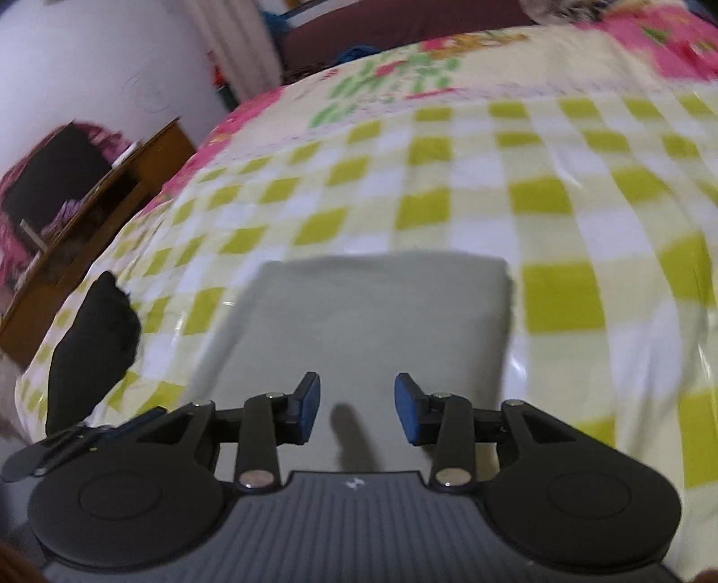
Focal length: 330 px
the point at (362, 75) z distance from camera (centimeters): 78.5
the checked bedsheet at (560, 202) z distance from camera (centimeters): 23.4
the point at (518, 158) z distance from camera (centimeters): 29.0
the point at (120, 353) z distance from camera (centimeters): 34.9
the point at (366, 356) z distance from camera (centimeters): 19.3
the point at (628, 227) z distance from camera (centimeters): 18.6
